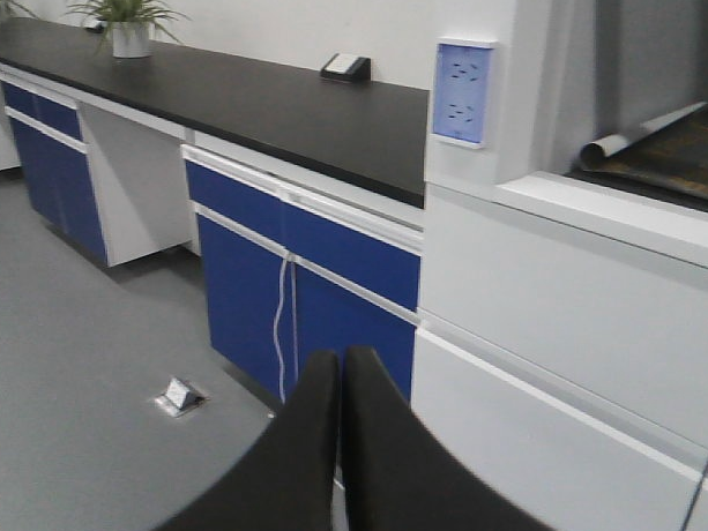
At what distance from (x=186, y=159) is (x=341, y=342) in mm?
597

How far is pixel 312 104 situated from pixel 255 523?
4.769 feet

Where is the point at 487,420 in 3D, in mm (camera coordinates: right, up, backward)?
(183, -212, -795)

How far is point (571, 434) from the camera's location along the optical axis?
70.5 cm

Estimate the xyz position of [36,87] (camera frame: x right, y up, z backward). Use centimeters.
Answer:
(-112.1, 63.1, -197.7)

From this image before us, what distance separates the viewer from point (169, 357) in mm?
1747

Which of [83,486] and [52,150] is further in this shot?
[52,150]

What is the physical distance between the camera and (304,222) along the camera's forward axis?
1127 mm

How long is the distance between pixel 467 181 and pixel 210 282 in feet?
3.28

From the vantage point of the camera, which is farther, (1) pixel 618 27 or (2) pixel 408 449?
(1) pixel 618 27

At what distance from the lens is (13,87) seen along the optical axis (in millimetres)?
2116

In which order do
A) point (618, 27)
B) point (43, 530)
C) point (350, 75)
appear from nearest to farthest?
point (618, 27) → point (43, 530) → point (350, 75)

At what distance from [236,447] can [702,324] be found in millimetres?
1148

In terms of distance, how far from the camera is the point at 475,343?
0.77 meters

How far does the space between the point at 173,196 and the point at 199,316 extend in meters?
0.52

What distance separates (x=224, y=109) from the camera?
54.84 inches

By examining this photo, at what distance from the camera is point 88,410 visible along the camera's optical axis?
60.73 inches

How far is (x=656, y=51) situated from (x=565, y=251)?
417 millimetres

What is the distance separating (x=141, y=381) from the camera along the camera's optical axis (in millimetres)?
1651

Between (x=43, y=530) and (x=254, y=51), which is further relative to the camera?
(x=254, y=51)

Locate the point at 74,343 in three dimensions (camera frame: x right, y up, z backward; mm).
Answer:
(-884, -246, -1800)

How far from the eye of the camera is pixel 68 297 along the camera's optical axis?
2.04 m

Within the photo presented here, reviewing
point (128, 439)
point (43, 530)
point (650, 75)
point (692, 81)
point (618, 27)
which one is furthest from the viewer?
point (128, 439)
